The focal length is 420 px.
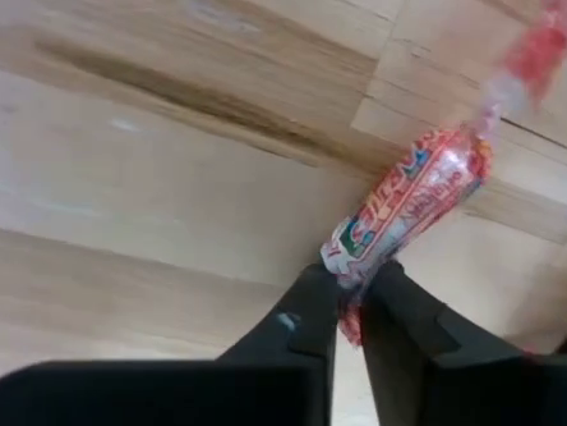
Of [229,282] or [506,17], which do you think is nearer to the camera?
[506,17]

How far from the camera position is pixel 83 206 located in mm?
80

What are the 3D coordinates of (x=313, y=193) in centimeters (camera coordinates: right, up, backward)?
(0.6, 0.4, -8.4)

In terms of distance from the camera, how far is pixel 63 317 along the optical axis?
0.302ft

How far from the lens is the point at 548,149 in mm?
86

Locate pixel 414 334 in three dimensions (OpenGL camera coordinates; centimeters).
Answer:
(2.1, -1.9, -6.5)

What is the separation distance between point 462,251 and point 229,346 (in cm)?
6.1

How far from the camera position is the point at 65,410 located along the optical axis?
3.6 cm

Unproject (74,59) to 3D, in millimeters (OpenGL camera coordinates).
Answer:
(-33, 24, -67)

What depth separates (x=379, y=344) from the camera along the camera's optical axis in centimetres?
8.2

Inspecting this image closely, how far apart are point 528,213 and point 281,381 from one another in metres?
0.084

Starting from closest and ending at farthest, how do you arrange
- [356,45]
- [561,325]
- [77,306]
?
[356,45]
[77,306]
[561,325]

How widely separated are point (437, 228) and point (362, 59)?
43 millimetres

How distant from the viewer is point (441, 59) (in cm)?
7.4

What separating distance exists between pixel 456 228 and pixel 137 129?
0.071 meters

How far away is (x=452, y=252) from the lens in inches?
3.83

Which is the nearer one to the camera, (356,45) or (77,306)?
(356,45)

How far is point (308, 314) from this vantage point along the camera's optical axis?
71mm

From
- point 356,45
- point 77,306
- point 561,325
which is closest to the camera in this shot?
point 356,45

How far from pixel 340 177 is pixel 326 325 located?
30mm

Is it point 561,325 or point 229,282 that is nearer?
point 229,282

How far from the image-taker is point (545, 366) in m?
0.035

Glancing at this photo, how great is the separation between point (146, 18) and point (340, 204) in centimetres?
4.8
